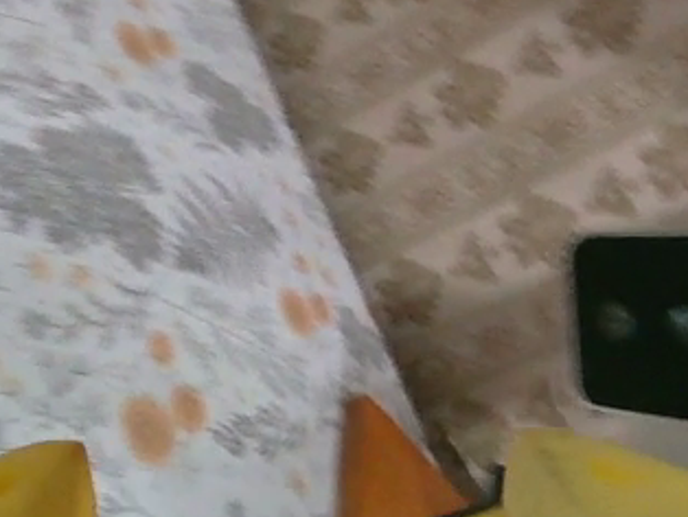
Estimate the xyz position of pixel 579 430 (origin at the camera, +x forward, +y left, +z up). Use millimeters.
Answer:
(769, -201, -146)

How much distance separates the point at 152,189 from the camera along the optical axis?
56.6 centimetres

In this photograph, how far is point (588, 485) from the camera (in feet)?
0.264

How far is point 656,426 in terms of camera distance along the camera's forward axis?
8.29 inches

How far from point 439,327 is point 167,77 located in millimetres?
346

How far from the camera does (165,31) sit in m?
0.681

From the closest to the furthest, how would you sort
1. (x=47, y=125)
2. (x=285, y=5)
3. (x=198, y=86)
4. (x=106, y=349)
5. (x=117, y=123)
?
(x=106, y=349), (x=47, y=125), (x=117, y=123), (x=198, y=86), (x=285, y=5)

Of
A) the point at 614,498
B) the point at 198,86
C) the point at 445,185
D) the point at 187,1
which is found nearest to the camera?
the point at 614,498

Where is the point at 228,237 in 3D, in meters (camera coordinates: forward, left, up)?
(0.626, 0.085, 0.016)

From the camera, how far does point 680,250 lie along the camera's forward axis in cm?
19.2

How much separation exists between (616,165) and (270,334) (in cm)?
34.3

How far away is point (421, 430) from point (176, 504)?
376 millimetres

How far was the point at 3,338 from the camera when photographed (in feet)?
1.322

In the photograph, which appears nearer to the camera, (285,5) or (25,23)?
(25,23)

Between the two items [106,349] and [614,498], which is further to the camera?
[106,349]

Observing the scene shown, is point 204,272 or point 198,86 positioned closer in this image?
point 204,272

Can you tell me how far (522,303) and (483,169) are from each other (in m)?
0.126

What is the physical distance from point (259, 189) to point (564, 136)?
0.277 metres

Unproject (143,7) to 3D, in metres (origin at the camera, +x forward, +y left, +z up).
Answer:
(0.667, 0.163, 0.203)

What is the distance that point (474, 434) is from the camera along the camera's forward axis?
2.640 ft

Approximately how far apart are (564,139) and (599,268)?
0.587 m

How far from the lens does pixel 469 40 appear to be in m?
0.798

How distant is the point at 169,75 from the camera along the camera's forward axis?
2.153 feet
